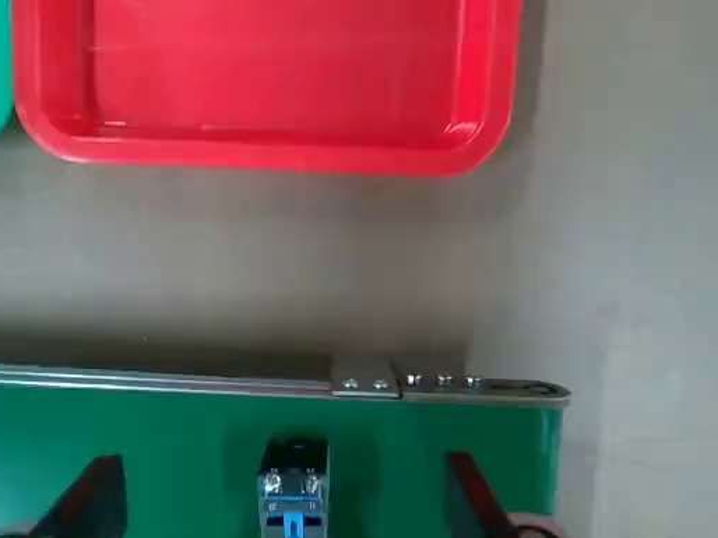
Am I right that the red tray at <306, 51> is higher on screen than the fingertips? Yes.
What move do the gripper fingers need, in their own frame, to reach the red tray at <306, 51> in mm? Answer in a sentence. To land the fingertips on the red tray at <306, 51>, translate the gripper 1 millimetre to the right, 160 millimetres up and 168 millimetres forward.
